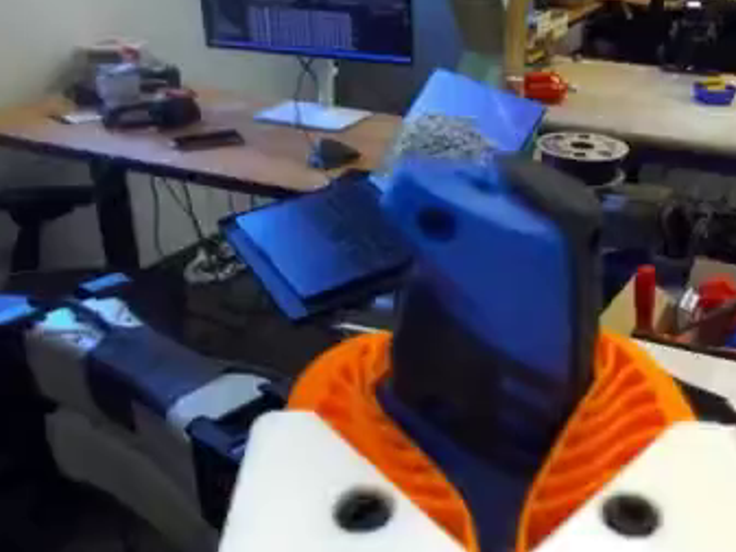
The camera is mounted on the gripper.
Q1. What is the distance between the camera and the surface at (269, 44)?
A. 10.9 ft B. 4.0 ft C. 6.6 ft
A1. C

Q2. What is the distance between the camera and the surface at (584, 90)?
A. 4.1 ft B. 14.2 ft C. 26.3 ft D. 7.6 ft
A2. D

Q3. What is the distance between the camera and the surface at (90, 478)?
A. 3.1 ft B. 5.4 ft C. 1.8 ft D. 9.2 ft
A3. C

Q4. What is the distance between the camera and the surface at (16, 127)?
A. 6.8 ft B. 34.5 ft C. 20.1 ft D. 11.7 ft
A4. A

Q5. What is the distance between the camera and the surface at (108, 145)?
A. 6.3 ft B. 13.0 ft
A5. A

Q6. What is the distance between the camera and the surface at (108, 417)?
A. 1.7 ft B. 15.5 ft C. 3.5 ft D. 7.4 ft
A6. A

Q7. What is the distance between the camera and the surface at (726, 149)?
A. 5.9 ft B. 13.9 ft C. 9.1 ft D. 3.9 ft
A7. A

